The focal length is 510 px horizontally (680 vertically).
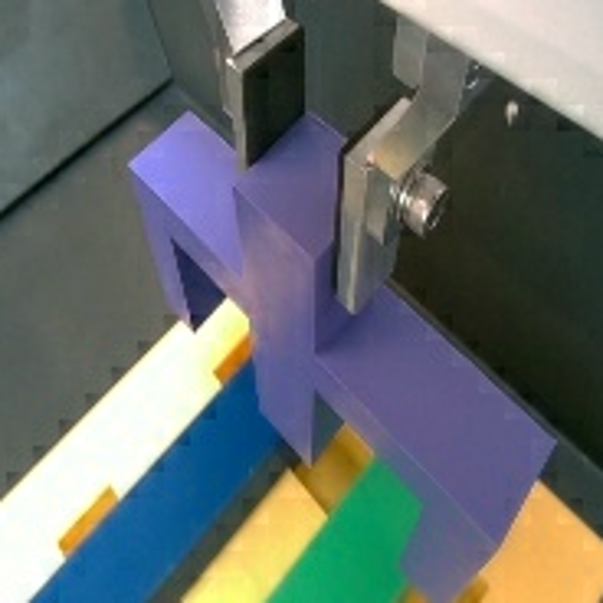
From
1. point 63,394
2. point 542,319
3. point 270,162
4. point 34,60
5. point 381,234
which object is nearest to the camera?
point 381,234

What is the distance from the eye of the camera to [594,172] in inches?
9.55

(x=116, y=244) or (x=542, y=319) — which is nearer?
(x=542, y=319)

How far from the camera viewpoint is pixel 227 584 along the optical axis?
228mm

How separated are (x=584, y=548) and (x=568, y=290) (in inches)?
3.98

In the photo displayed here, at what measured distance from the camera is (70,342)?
14.44 inches

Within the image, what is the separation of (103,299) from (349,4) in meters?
0.233

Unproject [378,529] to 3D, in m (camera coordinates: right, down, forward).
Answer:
(0.031, 0.070, 0.206)

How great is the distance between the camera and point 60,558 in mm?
240

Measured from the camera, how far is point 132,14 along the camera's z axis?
0.486 m

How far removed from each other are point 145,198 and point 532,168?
0.629 ft

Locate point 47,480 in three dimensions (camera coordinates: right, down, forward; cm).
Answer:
(-13.4, 7.1, 26.0)

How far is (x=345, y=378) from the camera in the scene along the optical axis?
0.149 meters

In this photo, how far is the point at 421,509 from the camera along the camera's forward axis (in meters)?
0.151

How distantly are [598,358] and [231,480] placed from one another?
20.1 centimetres

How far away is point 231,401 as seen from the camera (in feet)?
0.800

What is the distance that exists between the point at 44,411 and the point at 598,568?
331mm

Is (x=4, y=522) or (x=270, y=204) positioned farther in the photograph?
(x=4, y=522)

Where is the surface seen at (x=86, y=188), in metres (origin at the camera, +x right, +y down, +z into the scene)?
(-0.187, -0.074, 0.443)

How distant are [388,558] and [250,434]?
0.075 metres

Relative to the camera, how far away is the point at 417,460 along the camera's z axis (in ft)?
0.454

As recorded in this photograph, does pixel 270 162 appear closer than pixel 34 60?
Yes

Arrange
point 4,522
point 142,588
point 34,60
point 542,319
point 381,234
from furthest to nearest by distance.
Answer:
point 34,60
point 542,319
point 4,522
point 142,588
point 381,234
